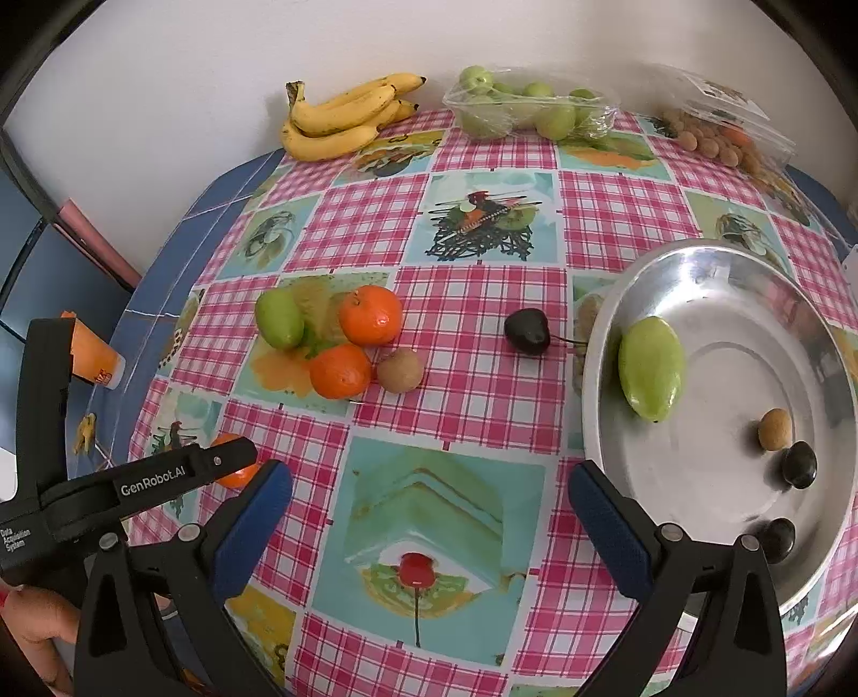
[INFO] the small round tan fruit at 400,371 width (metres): 0.027
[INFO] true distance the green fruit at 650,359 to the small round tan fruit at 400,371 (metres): 0.131
